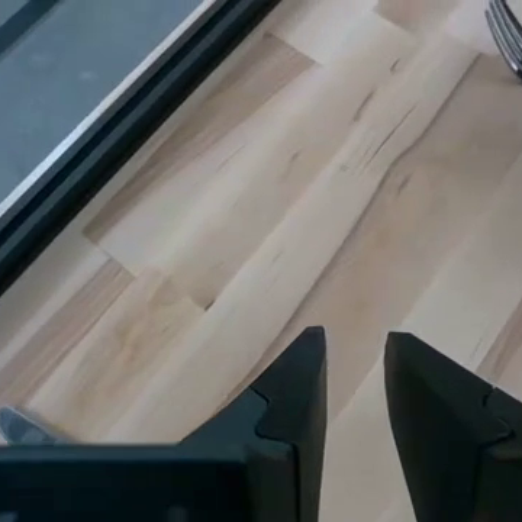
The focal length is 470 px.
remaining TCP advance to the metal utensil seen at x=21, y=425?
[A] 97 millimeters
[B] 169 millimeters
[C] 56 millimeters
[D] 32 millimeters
A

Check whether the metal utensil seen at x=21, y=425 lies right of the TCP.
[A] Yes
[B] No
B

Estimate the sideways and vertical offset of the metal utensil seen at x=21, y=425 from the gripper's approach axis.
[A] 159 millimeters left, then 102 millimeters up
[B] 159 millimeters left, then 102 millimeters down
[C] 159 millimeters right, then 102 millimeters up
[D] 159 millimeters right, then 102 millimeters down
B

